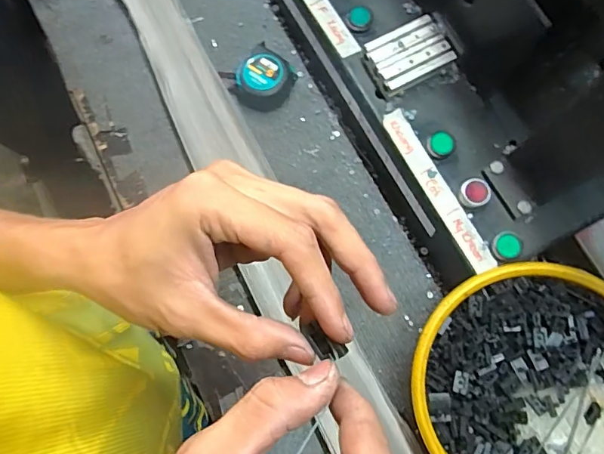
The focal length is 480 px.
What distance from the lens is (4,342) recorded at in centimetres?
25.2

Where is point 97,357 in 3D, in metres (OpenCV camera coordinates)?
(-0.131, 0.084, 0.306)

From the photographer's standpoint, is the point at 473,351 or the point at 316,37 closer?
the point at 473,351

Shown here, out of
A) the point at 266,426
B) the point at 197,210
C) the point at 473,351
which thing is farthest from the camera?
the point at 473,351

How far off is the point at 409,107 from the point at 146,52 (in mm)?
329

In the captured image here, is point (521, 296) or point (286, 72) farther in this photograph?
point (286, 72)

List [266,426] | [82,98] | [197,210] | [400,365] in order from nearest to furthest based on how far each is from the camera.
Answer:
[266,426]
[197,210]
[400,365]
[82,98]

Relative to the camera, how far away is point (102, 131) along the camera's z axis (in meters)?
0.59

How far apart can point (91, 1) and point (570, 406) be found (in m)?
0.73

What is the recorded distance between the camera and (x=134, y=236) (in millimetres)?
212

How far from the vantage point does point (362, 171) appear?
1.905 feet

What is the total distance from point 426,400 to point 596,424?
0.514ft

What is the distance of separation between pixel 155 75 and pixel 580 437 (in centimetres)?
60.2

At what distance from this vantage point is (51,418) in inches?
10.45

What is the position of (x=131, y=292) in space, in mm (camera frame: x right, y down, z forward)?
(-77, 30, 215)

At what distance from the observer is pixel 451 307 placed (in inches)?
18.40

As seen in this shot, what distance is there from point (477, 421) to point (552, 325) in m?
0.12

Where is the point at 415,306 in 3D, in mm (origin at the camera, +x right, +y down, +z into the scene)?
(129, 90, 548)

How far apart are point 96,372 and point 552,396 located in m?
0.40

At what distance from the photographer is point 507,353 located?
0.47 meters

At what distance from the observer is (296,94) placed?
23.79 inches

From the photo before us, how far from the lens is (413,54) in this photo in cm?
50.0
